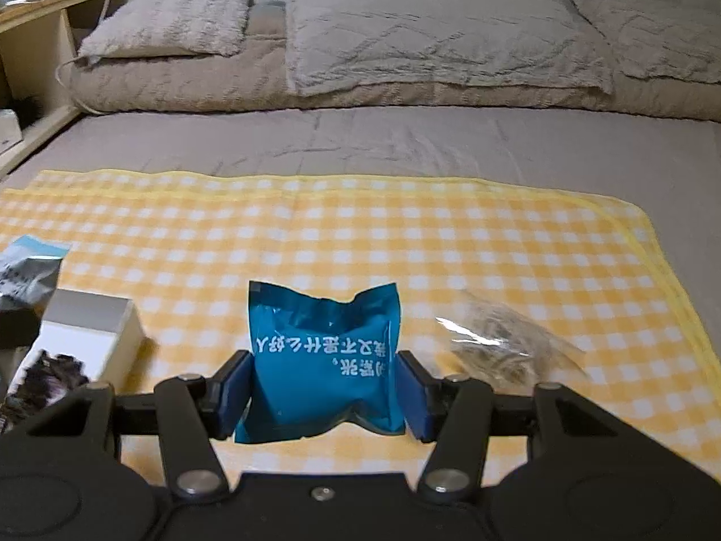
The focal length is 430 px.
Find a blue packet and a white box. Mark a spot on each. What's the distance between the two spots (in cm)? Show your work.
Blue packet: at (322, 353), depth ≈ 13.1 cm
White box: at (94, 328), depth ≈ 35.4 cm
Gap in the image plane ≈ 22.3 cm
Depth gap = 35.4 − 13.1 = 22.3 cm
Distance = √(gap in the image plane² + depth gap²) = √(22.3² + 22.3²) = 31.5 cm
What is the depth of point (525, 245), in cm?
44.3
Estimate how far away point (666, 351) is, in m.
0.307
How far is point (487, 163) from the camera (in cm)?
58.6
